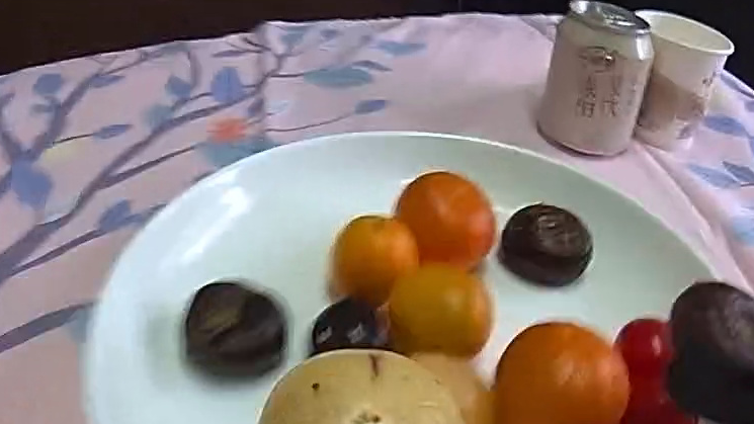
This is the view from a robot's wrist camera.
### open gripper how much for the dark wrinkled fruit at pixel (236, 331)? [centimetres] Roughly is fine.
4cm.

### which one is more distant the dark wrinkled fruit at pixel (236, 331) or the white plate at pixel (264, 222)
The white plate.

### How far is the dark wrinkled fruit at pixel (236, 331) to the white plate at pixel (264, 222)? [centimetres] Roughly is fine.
8cm.

